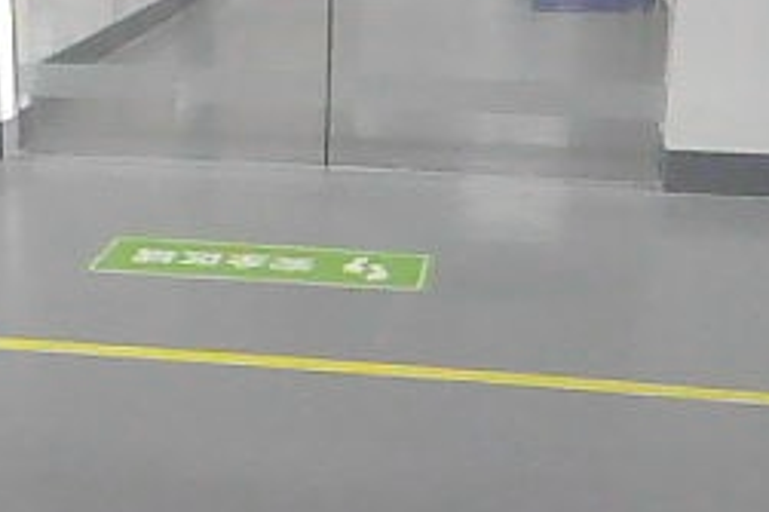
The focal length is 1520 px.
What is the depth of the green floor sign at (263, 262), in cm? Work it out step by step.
True size ≈ 71.0 cm
Opposite edges: (103, 253), (427, 273)
Size in pixels = sqrt((427 - 103)^2 + (273 - 253)^2) = 325 px
Depth = focal length * true size / size in pixels = 1520 * 71.0 / 325 = 332.1 cm
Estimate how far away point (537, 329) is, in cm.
285.5
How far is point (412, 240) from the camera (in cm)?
339.2
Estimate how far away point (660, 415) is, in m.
2.475
